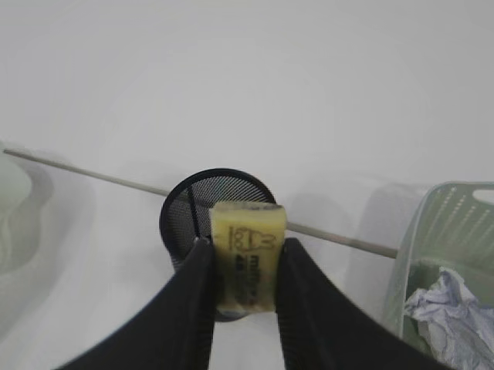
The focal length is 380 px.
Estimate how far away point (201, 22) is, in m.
0.598
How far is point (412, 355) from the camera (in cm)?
6.2
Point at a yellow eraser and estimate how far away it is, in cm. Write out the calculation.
Pixel: (247, 250)
Opposite edges: (248, 201), (248, 314)
Size in the image = 314 - 201 = 113 px
Actual size ≈ 3.5 cm
Depth = focal length * actual size / size in the image = 380 * 3.5 / 113 = 11.8 cm
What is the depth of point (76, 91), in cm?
50.0
